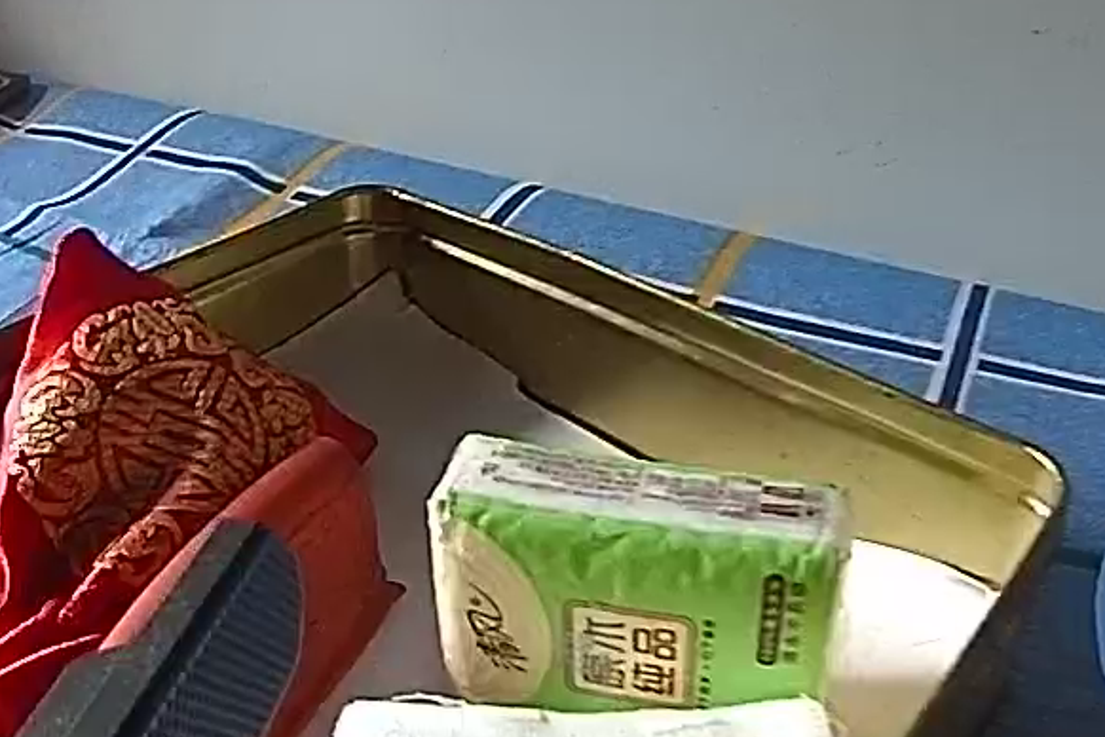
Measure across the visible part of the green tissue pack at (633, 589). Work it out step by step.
Actual size ≈ 6.6 cm
Opposite edges: (433, 561), (835, 619)
Size in the image = √((835 − 433)² + (619 − 561)²) = 406 px
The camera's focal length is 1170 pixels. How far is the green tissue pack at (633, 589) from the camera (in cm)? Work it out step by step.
Depth = focal length × actual size ÷ size in the image = 1170 × 6.6 ÷ 406 = 19.0 cm
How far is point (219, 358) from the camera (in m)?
0.221
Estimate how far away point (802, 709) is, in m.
0.172
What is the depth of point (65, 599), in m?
0.179
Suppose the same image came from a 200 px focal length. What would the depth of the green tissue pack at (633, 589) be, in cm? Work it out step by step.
Depth = focal length × actual size ÷ size in the image = 200 × 6.6 ÷ 406 = 3.3 cm
